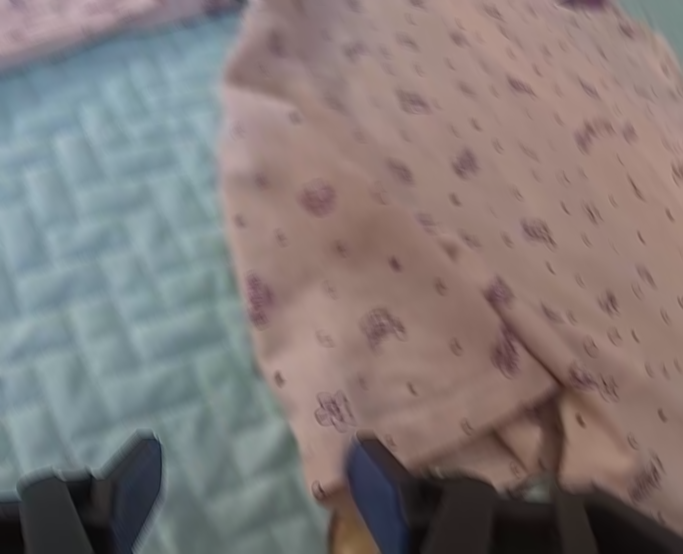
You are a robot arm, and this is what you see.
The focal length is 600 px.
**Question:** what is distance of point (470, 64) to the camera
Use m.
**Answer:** 0.335 m.

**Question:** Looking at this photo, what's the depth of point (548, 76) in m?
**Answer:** 0.365 m.

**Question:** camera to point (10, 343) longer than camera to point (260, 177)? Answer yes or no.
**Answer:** No.

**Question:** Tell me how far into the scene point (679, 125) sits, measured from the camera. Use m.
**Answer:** 0.426 m.

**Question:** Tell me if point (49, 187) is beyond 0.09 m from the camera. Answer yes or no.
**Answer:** Yes.

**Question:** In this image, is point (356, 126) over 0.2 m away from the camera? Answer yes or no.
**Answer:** Yes.

